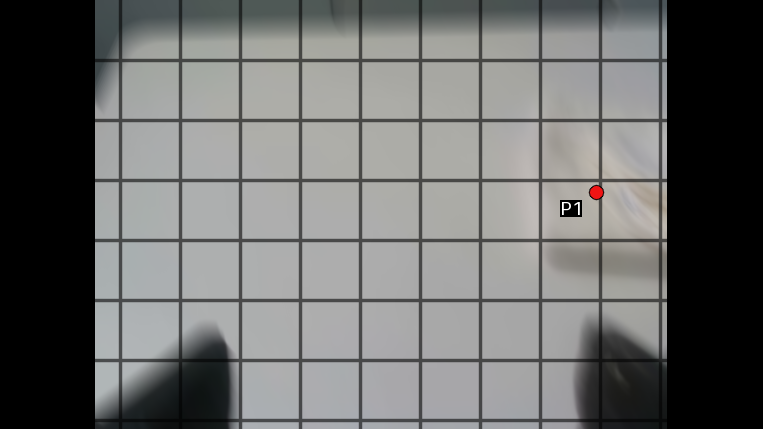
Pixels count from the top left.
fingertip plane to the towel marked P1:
344 mm
